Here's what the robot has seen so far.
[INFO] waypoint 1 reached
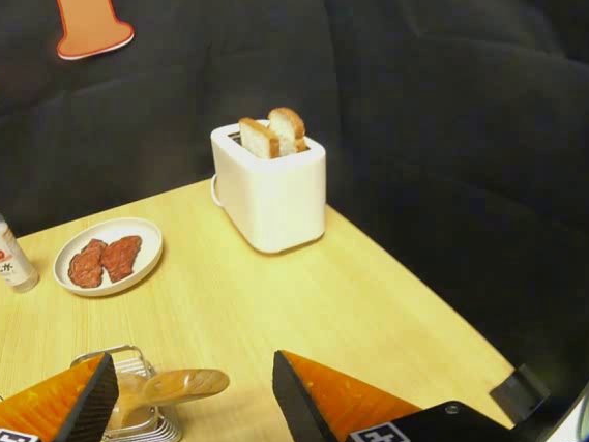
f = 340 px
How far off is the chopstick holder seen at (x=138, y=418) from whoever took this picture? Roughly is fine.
approx. 0.19 metres
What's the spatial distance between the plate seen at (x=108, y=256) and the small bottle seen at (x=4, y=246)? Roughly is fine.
approx. 0.18 metres
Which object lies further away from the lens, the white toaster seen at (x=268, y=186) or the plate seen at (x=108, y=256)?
the plate
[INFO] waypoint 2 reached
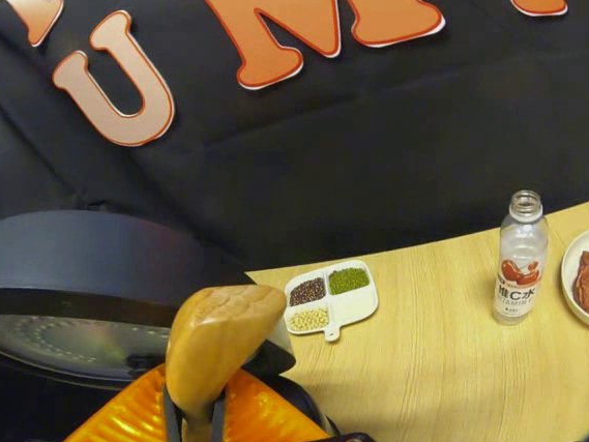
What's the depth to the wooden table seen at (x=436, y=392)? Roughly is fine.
approx. 0.34 metres
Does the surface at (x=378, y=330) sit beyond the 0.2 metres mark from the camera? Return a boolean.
true
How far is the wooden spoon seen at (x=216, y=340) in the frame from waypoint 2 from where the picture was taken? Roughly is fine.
approx. 0.09 metres
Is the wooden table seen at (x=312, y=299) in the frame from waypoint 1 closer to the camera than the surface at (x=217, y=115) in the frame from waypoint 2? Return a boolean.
true
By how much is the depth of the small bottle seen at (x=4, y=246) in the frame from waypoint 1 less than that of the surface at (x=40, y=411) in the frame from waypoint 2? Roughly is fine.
0.25 metres
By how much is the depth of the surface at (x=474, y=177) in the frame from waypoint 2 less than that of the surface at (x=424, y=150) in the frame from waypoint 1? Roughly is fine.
0.16 metres
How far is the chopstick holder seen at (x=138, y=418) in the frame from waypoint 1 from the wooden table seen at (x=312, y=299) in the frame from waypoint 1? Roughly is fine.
approx. 0.27 metres
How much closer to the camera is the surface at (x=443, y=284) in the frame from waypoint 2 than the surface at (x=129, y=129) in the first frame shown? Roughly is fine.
0.12 metres
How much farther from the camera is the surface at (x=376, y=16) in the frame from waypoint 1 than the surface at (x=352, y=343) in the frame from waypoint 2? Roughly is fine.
0.14 metres
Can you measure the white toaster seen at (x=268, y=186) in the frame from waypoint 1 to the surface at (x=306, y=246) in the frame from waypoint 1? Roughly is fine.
approx. 0.13 metres
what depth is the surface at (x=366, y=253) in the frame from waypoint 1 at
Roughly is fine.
approx. 0.49 metres
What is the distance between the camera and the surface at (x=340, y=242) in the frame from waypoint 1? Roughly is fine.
approx. 0.51 metres
